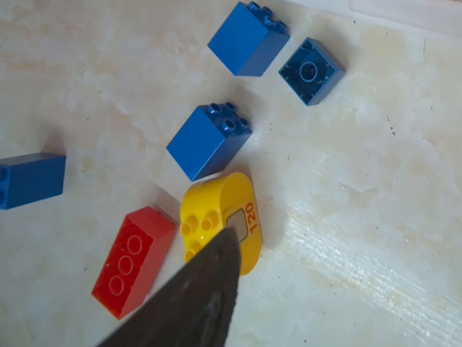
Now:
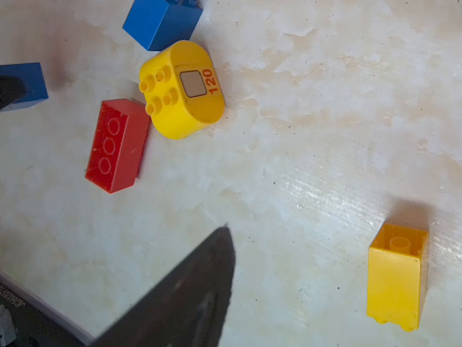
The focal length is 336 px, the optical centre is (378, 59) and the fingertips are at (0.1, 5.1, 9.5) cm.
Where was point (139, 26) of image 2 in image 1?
[186, 151]
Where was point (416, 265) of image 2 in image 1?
out of view
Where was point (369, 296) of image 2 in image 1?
out of view
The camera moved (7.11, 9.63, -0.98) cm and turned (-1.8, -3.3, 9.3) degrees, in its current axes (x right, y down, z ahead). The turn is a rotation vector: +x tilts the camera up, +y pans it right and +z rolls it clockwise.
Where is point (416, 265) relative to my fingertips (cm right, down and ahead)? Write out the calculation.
Same point in image 1: out of view, so can't triangulate
Estimated depth ≈ 19.2 cm
Right of the camera ≈ 2.2 cm
Down from the camera ≈ 11.0 cm
From the fingertips = (right, down, depth) − fingertips = (2.2, 11.0, 19.2) − (0.1, 5.1, 9.5) = (2.1, 5.9, 9.7) cm
Between the fingers? no
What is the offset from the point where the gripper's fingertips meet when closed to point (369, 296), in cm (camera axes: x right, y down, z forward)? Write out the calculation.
Same point in image 1: out of view, so can't triangulate
Estimated depth ≈ 20.0 cm
Right of the camera ≈ -0.5 cm
Down from the camera ≈ 13.2 cm
From the fingertips = (right, down, depth) − fingertips = (-0.5, 13.2, 20.0) − (0.1, 5.1, 9.5) = (-0.6, 8.1, 10.5) cm
Between the fingers? no
